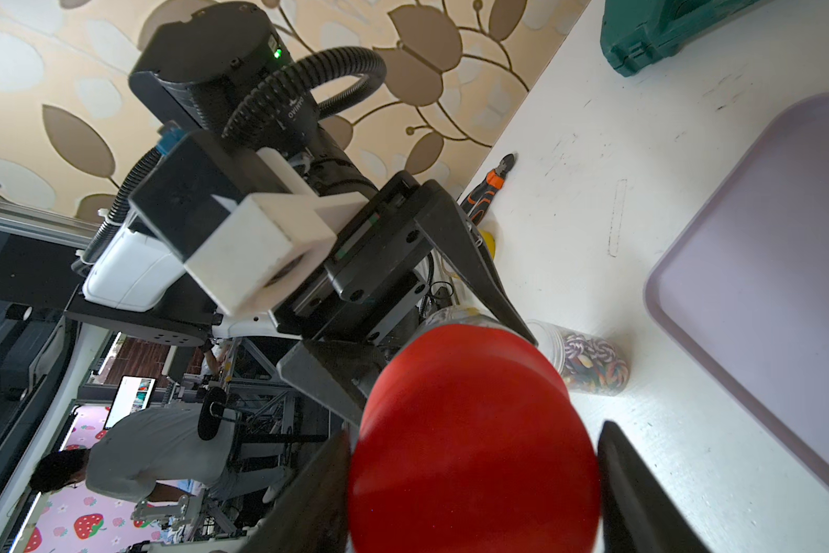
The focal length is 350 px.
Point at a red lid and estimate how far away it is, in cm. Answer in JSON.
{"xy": [475, 477], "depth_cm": 8.7}
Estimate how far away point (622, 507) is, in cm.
7.4
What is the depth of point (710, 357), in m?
0.296
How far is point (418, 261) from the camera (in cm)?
20.1
